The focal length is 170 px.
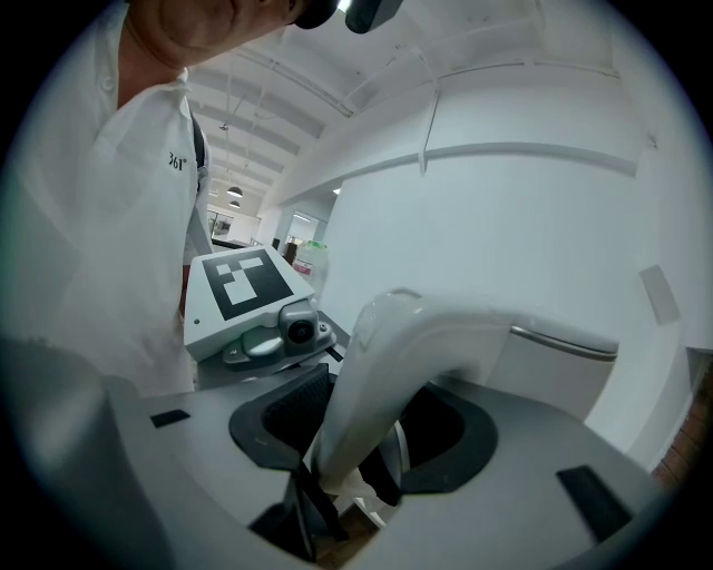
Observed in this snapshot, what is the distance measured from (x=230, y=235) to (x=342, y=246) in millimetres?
6335

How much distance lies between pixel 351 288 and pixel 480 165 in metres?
1.157

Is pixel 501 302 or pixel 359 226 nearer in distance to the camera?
pixel 501 302

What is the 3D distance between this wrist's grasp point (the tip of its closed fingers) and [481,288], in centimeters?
76.6

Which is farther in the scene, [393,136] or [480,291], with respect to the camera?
[393,136]

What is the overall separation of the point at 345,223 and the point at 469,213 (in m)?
1.042

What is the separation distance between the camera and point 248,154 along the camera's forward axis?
3954 mm

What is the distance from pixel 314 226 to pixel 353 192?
413.3 cm

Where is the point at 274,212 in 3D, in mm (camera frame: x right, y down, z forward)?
(-2567, -2221, 4632)

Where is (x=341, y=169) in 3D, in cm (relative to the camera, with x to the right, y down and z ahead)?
(-18.4, -128.8, 167.0)

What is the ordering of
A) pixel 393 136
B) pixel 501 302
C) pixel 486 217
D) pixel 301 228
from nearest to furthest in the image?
pixel 501 302 < pixel 486 217 < pixel 393 136 < pixel 301 228

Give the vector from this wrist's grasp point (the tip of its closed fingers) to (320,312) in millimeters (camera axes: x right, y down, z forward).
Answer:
(-338, 209, 1402)

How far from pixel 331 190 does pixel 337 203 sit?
578 millimetres

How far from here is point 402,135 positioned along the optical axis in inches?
42.32

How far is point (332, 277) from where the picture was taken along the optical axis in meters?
1.484

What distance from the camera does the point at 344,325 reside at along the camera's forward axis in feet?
4.134

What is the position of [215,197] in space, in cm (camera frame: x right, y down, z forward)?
(-559.4, -340.2, 497.3)

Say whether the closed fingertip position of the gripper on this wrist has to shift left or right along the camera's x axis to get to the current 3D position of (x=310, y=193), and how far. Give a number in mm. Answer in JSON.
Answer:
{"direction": "left", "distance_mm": 762}

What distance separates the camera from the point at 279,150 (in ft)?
12.071

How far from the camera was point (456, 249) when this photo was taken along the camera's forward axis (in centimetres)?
74.8

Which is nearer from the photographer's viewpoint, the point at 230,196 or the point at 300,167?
the point at 300,167

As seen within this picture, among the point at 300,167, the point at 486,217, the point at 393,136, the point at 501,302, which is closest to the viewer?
the point at 501,302

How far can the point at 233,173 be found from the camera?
4.666 m

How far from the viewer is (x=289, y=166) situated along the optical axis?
4.177 metres

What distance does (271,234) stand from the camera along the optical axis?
172.65 inches

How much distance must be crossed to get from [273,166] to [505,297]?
252.48 inches

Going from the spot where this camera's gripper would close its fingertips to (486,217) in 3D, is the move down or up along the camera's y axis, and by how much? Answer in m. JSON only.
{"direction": "up", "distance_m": 0.369}
